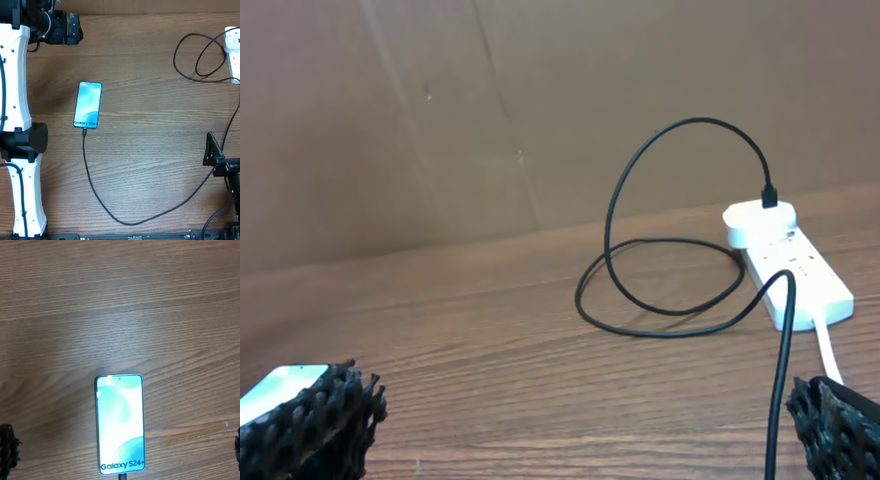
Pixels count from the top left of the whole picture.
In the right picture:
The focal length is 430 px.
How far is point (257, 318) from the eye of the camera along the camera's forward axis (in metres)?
0.62

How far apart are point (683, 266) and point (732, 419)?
20.9 cm

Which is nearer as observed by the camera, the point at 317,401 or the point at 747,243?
the point at 317,401

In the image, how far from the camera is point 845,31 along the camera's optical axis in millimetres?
480

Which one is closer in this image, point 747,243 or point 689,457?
point 689,457

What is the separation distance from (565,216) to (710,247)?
0.23 meters

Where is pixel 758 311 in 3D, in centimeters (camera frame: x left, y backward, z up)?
(-17.8, -37.5, -6.4)

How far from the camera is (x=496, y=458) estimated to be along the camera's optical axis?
310 millimetres

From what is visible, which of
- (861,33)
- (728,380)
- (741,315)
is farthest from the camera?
(861,33)

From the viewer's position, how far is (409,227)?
70.6cm

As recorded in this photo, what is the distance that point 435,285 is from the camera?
576 mm

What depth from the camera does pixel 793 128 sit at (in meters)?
0.54

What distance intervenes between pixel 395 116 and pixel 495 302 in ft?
1.03

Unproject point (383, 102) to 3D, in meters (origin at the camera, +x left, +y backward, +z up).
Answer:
(0.243, -0.618, 0.192)

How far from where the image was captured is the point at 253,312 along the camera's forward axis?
643 mm

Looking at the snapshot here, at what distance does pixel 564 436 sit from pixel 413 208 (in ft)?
1.58

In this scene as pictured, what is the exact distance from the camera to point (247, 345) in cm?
55.5
